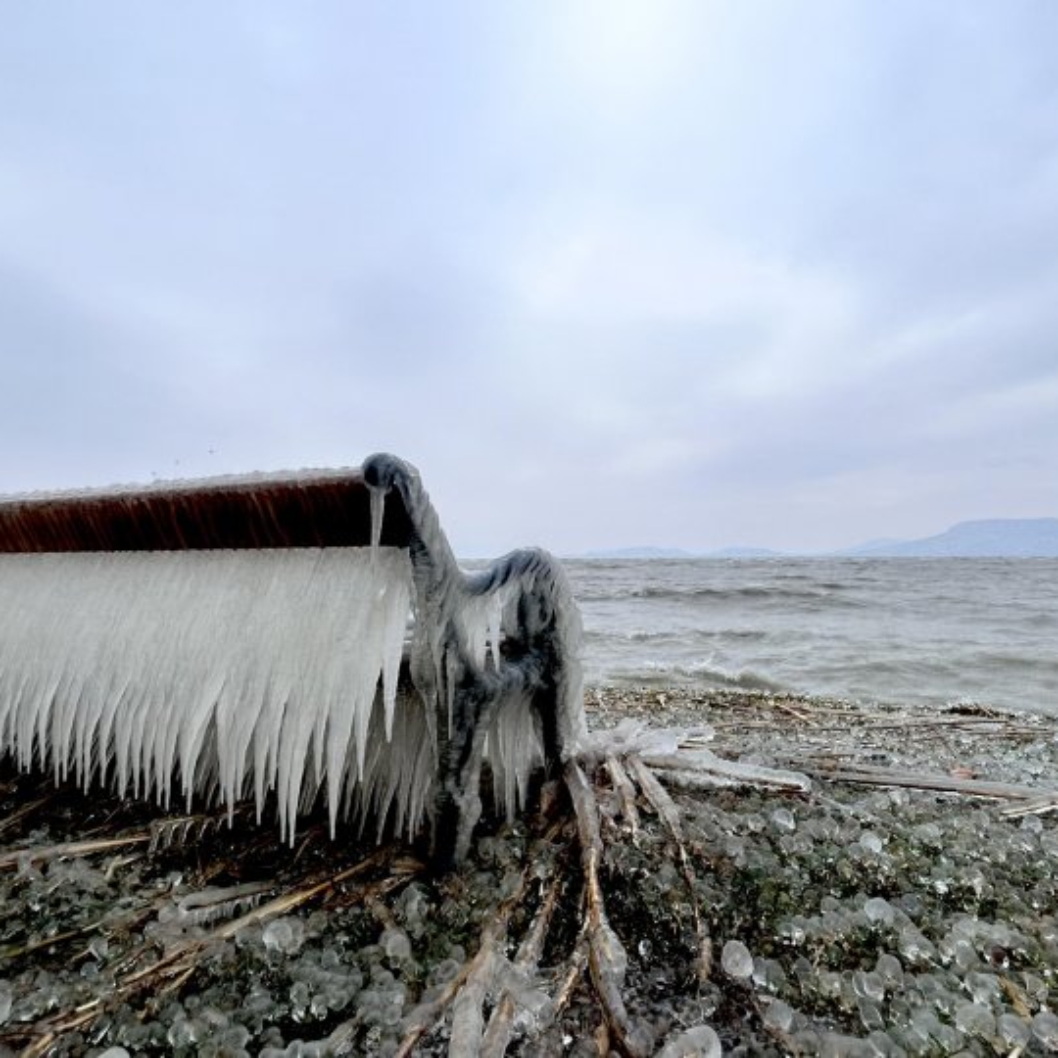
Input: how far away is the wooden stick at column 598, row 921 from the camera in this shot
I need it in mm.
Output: I'd say 1244mm.
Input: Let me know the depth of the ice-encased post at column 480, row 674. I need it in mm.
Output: It's 1380mm away.
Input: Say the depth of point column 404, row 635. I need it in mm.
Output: The camera is 1262mm from point column 404, row 635.
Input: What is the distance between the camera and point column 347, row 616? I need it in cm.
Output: Estimated at 128.2cm.
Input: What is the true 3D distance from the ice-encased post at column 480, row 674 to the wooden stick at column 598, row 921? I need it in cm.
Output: Around 44.4cm, point to point.
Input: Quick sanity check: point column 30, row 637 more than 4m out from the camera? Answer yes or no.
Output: no
